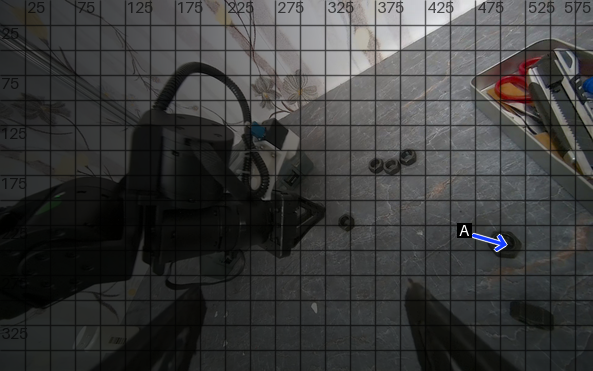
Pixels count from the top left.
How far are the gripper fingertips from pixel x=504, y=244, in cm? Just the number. 21.8
